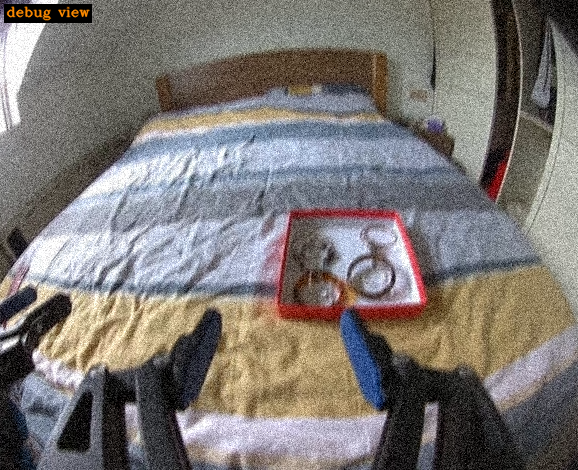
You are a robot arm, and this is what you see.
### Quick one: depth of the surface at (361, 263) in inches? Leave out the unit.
14.9

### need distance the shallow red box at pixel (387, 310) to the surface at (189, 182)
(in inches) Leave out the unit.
25.6

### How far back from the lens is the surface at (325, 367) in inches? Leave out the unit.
9.9

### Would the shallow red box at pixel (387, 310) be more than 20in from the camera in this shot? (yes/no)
No

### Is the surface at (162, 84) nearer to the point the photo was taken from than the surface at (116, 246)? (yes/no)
No

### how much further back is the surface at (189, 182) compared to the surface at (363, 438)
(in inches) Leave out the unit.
20.1

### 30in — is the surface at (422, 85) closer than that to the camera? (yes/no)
No

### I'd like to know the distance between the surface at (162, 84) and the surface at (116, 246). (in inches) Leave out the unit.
69.9

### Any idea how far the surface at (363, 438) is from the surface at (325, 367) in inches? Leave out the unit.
4.1

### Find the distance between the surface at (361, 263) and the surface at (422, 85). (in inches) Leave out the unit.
79.7

